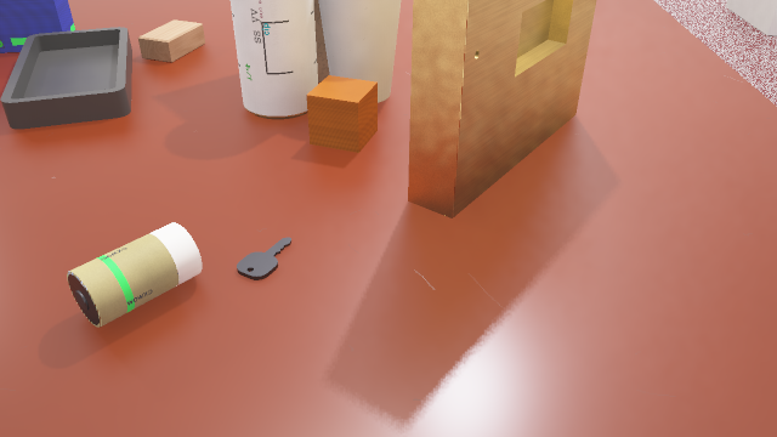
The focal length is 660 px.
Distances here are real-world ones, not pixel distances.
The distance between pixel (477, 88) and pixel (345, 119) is 13.1 cm.
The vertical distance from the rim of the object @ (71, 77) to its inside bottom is 1.6 cm.
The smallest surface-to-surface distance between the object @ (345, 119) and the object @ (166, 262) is 16.4 cm.
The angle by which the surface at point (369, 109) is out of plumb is 0°.
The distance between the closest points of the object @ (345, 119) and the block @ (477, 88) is 7.0 cm.
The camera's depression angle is 34°.
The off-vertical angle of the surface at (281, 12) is 0°.
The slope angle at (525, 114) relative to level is 90°.
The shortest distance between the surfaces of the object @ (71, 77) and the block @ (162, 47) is 1.0 cm.
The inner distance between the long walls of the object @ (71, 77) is 8.1 cm.
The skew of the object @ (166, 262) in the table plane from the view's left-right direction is 47°.
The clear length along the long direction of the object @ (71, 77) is 16.3 cm.
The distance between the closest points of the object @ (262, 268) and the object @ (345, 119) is 12.2 cm.
